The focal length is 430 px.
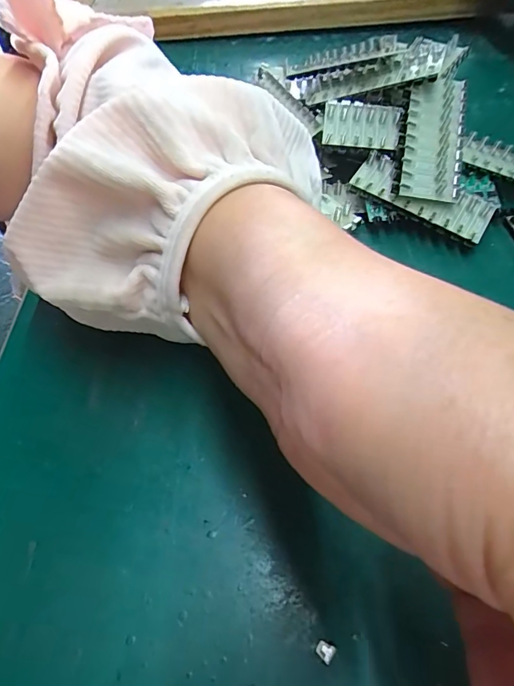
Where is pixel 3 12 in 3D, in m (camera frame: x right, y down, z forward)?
(-0.106, -0.138, 0.179)

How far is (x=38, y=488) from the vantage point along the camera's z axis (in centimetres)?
17.4

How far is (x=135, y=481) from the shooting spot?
0.572ft

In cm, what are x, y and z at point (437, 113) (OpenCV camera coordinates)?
(10.7, -13.6, 25.4)

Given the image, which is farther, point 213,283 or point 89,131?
point 89,131

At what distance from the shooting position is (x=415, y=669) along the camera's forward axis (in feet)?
0.442

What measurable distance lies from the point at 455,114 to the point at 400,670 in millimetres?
272

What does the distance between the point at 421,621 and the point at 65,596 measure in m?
0.121

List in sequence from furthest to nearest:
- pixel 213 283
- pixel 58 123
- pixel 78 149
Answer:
1. pixel 58 123
2. pixel 78 149
3. pixel 213 283

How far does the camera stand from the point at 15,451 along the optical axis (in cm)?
18.2

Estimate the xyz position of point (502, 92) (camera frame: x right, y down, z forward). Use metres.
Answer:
(0.211, -0.216, 0.369)

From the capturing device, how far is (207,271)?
13.2 centimetres

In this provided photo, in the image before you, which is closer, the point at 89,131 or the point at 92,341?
the point at 89,131

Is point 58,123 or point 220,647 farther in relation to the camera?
point 58,123

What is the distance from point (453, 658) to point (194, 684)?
82 mm

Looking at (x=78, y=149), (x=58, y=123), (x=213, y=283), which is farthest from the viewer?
(x=58, y=123)

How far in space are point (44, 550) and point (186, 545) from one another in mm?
53

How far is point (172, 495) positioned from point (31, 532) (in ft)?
0.177

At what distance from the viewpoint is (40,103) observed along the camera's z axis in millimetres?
187

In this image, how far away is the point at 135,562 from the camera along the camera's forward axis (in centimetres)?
15.5

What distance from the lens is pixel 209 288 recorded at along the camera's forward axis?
133mm

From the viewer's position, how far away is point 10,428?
0.609 feet

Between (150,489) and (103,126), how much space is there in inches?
5.46
